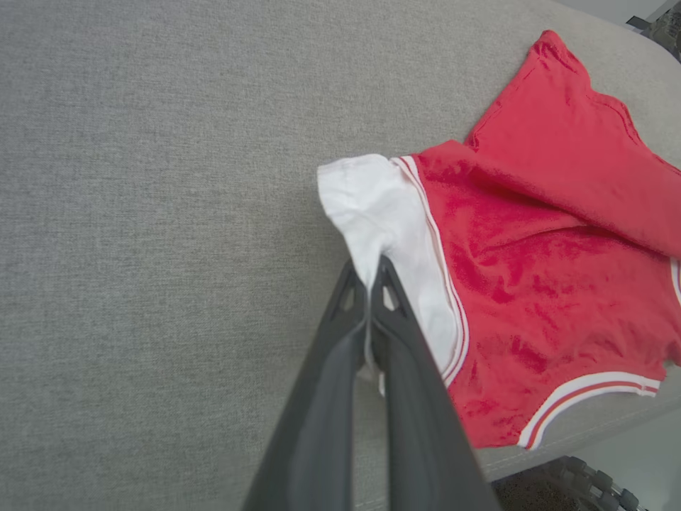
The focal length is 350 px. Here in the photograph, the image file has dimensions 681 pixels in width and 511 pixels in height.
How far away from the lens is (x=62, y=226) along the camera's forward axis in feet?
0.56

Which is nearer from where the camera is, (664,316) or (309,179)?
(309,179)

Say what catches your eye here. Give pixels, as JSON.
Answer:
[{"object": "white sleeve", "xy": [372, 202]}]

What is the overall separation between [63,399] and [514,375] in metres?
0.25

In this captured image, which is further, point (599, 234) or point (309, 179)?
point (599, 234)

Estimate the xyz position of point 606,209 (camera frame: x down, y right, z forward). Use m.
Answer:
(-0.036, 0.211, 0.262)

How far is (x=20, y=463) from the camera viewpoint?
150mm

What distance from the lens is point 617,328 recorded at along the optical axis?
25.5cm

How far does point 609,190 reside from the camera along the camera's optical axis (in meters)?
0.28

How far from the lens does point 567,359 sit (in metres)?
0.24

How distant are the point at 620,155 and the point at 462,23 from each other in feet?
0.64

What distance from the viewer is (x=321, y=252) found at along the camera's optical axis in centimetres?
20.7

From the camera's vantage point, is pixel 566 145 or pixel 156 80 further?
pixel 566 145

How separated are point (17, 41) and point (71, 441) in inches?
8.56

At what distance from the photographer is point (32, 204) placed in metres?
0.17

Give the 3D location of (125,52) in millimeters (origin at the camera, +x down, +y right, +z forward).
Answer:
(-122, -129, 204)

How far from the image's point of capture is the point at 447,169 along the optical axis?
230mm

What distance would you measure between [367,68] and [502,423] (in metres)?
0.26
